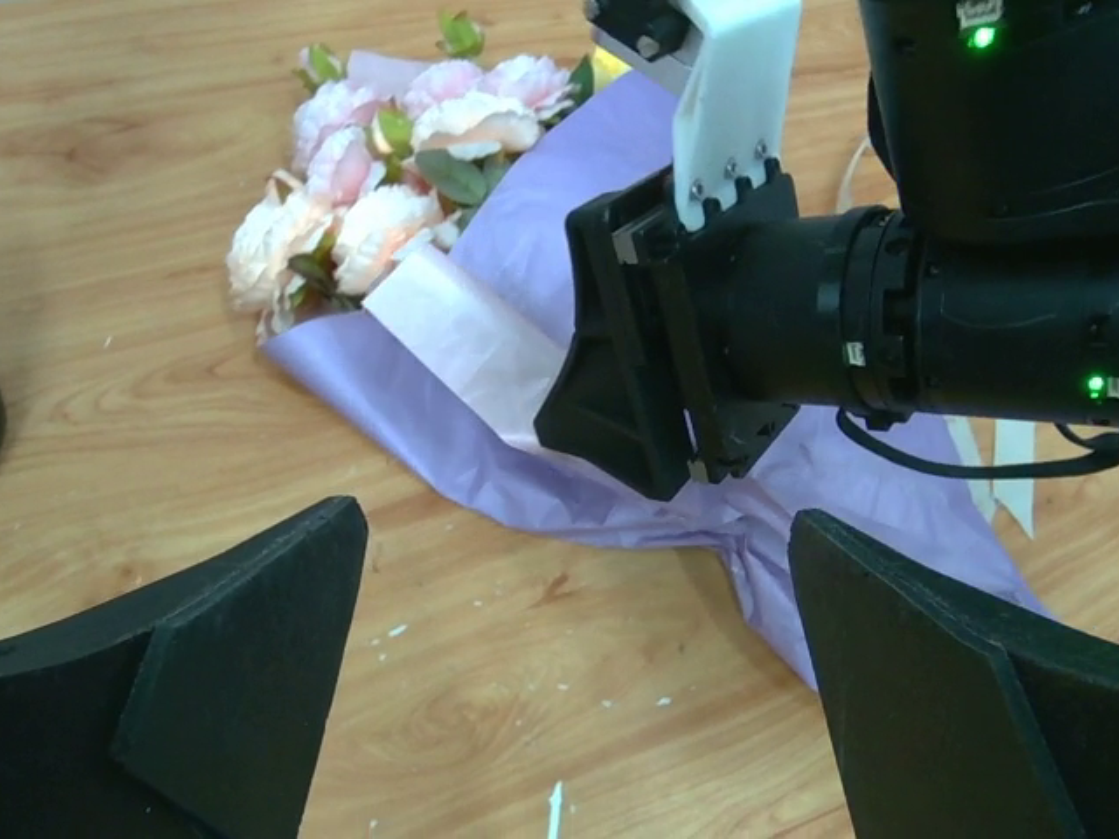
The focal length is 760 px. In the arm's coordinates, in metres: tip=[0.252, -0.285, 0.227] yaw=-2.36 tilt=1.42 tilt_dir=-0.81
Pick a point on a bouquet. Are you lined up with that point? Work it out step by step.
Bouquet: pixel (410, 301)
Going straight down, the gripper lands at: (512, 716)
Offset right in the picture ≈ -0.060 m
Offset up in the picture ≈ 0.157 m
Picture right, in the arm's axes = (cos(yaw), sin(yaw)) = (cos(-2.36), sin(-2.36)) = (-0.710, -0.704)
Picture up, in the arm's axes = (-sin(yaw), cos(yaw)) = (0.704, -0.710)
Move = offset right × picture right + offset up × picture up = -0.060 × (-0.710, -0.704) + 0.157 × (0.704, -0.710) = (0.153, -0.069) m
Goal = tip + move = (0.252, -0.285) + (0.153, -0.069) = (0.405, -0.354) m
Distance to move = √(0.153² + (-0.069)²) = 0.168 m
Lined up (within 0.02 m)? 0.168 ≥ 0.02, so no
